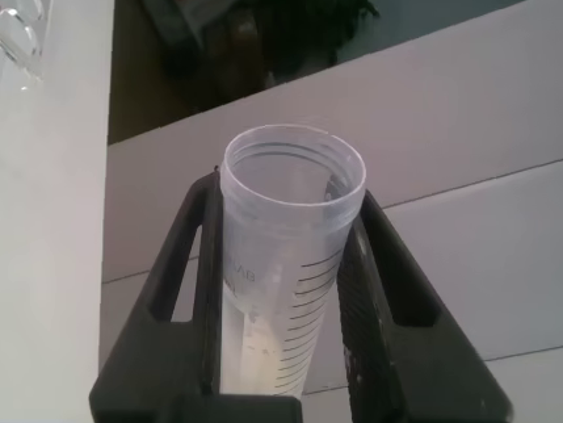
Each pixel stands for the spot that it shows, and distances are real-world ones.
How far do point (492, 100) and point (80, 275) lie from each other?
3.512ft

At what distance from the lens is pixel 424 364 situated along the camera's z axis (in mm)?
73

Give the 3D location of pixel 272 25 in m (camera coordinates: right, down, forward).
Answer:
(-0.080, -1.495, 3.417)

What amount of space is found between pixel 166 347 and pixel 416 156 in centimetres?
110.3

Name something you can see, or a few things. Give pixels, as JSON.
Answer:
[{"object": "clear test tube", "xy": [286, 251]}]

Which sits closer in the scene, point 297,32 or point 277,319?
point 277,319

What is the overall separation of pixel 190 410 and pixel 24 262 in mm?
283

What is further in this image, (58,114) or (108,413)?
(58,114)

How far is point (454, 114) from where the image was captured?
110.4 cm

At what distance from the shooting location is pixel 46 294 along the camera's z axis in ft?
0.981

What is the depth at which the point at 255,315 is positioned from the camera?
0.394ft

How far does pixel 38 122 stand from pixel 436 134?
0.969m

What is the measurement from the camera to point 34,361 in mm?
271

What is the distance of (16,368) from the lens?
0.256 meters

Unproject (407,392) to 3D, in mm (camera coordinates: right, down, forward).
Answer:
(19, 28, 68)

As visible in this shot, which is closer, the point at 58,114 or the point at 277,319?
the point at 277,319

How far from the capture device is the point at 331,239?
4.13 inches

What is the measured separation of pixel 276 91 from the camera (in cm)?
119.7
